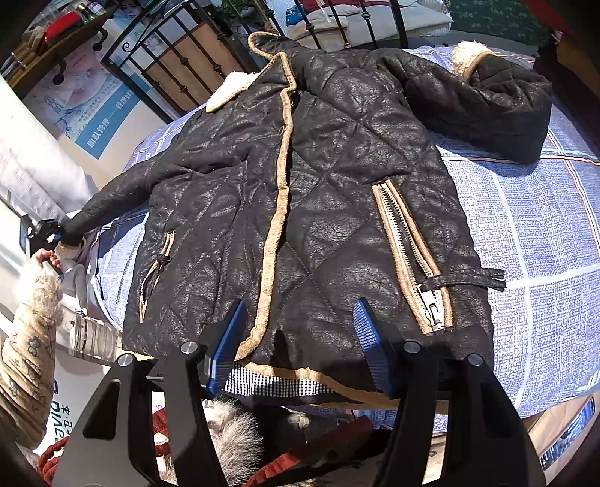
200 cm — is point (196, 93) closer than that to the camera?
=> yes
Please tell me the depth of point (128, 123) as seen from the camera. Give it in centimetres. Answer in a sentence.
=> From the lens, point (128, 123) is about 83.3 cm away.
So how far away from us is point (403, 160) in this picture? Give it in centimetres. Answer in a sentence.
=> The camera sees point (403, 160) at a depth of 16.3 cm.
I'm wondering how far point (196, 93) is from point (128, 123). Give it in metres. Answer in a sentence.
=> The distance separating point (128, 123) and point (196, 93) is roughly 0.412 m.
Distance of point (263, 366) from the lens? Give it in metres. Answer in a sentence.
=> Looking through the camera, point (263, 366) is about 0.132 m away.
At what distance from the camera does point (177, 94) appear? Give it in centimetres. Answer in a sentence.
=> The distance from the camera to point (177, 94) is 84.9 cm.
